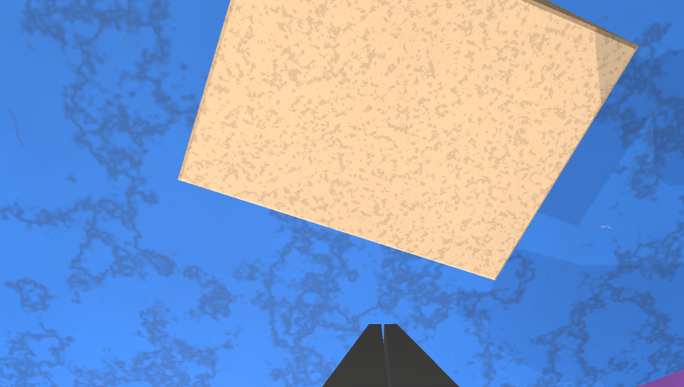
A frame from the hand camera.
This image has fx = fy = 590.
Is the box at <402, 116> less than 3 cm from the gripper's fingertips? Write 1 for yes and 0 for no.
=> 0
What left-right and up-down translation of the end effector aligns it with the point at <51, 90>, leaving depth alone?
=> Left 11.4 cm / up 3.6 cm.
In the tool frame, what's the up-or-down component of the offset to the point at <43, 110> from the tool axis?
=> Up 2.8 cm.
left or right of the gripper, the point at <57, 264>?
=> Left.
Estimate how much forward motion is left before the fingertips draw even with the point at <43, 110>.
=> 9.2 cm.
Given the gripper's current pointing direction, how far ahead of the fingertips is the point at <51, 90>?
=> 9.2 cm.
